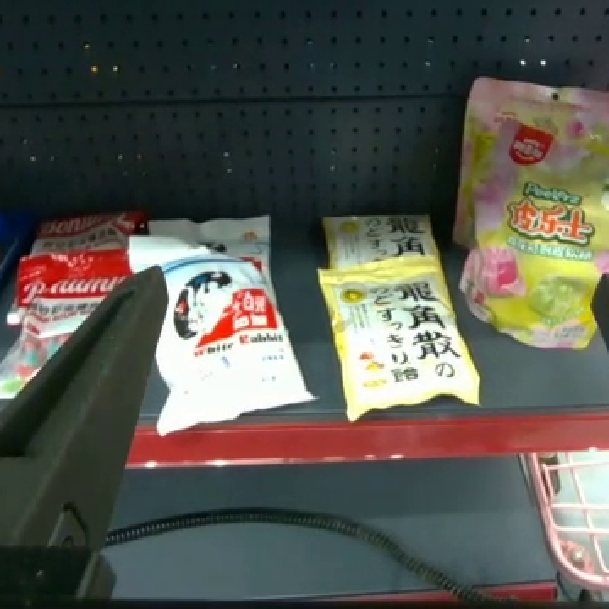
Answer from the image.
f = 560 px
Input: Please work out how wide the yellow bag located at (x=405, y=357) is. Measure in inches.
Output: about 4.7 inches
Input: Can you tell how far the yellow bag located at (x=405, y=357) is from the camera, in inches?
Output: about 20.5 inches
